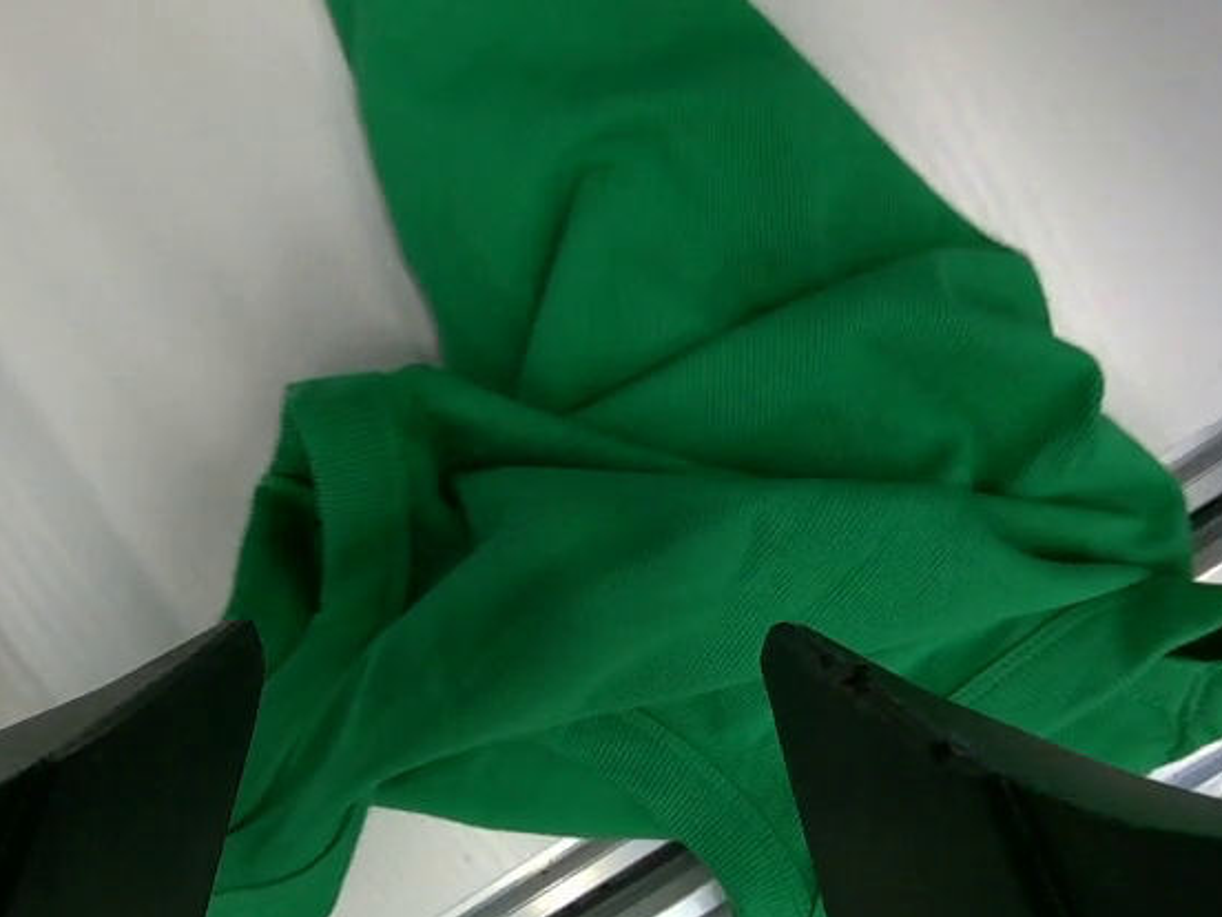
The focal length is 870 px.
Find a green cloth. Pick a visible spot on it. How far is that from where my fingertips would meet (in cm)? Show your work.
Where the fingertips would meet: at (519, 652), depth ≈ 14.9 cm
Green cloth: at (744, 393), depth ≈ 21.5 cm
Ahead = object depth − fingertip depth = 21.5 − 14.9 = 6.6 cm
Right of the fingertips ≈ 5.6 cm
Down from the fingertips ≈ -5.6 cm
Straight-line distance = √(ahead² + right² + down²) = √(6.6² + 5.6² + (-5.6)²) = 10.3 cm
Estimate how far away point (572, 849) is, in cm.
27.9
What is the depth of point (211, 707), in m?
0.13
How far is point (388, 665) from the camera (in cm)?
20.8
